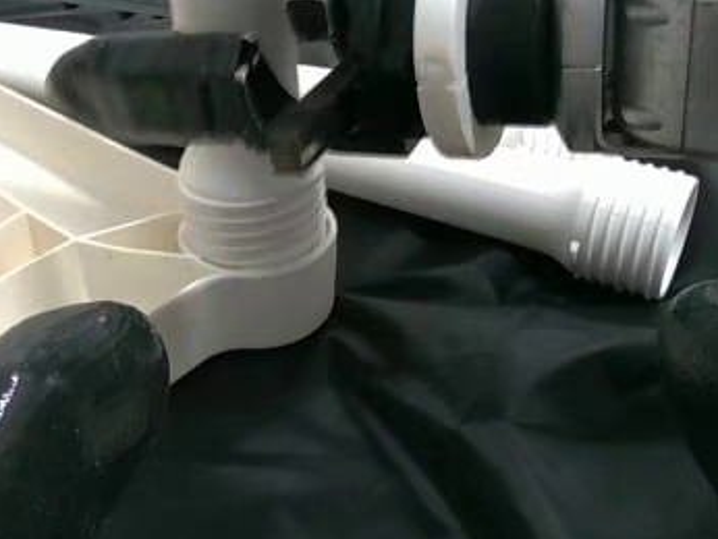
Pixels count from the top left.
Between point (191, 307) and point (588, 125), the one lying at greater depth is point (191, 307).
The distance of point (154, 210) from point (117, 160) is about 1.1 inches.
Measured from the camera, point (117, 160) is 12.7 inches away.
